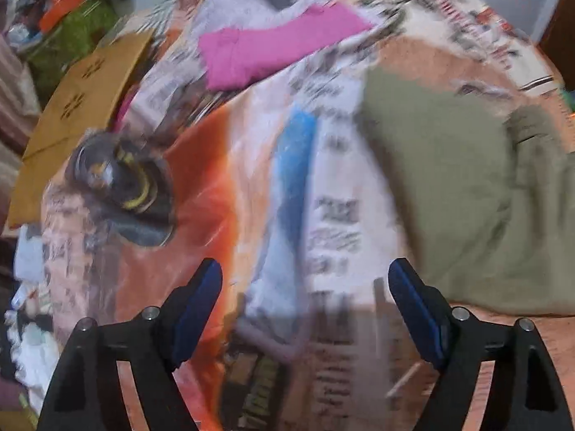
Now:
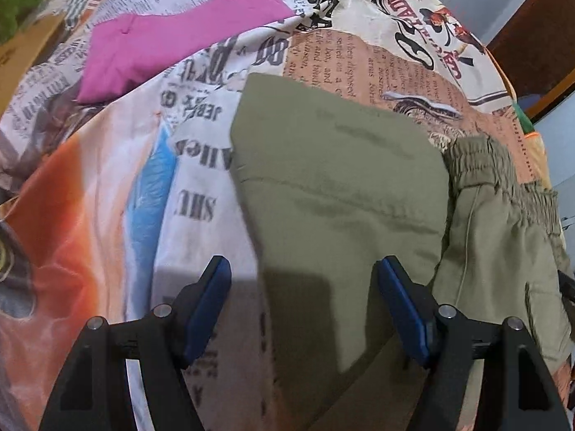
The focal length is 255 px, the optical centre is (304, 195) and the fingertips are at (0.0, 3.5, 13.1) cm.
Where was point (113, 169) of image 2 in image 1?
[256, 132]
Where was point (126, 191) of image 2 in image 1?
[269, 146]
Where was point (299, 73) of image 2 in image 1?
[389, 68]
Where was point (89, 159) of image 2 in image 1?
[236, 125]
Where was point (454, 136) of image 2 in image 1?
[509, 112]
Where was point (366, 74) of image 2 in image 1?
[436, 68]
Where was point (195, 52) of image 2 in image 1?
[309, 54]
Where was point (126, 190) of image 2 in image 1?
[269, 146]
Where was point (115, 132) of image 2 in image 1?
[256, 107]
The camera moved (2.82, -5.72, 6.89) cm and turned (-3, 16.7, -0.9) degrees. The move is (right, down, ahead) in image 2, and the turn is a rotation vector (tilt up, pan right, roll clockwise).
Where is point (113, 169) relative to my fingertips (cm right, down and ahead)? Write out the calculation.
Match in image 1: (256, 132)
Lens distortion: too large to triangulate
Depth ~ 15.1 cm
Right of the camera ~ -14.4 cm
Down from the camera ~ -1.9 cm
From the fingertips = (right, down, depth) - fingertips = (-14.4, -1.9, 15.1) - (0.0, 3.5, 13.1) = (-14.4, -5.4, 2.0) cm
Would closing now pinch that exact spot? no
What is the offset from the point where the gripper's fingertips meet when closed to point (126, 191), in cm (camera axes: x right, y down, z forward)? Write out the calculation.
Match in image 1: (269, 146)
Lens distortion: significant, but it mostly cancels in the depth
With the camera's turn undone = (269, 146) rotated by (3, -16.7, 0.9) degrees = (188, 126)
Disparity in y = 126 - 191 = -65 px
Pixels from centre = 126 - 195 = -69 px
Depth = (focal length * move down - pixels from centre * move ahead) / disparity = (255 * (-5.72) - (-69) * 6.89) / (-65) = (-1458.6 - (-475.41)) / (-65) = -983.19 / (-65) = 15.1 cm
Right of the camera ~ -12.9 cm
Down from the camera ~ -0.3 cm
From the fingertips = (right, down, depth) - fingertips = (-12.9, -0.3, 15.1) - (0.0, 3.5, 13.1) = (-12.9, -3.8, 2.0) cm
Would closing now pinch that exact spot? no
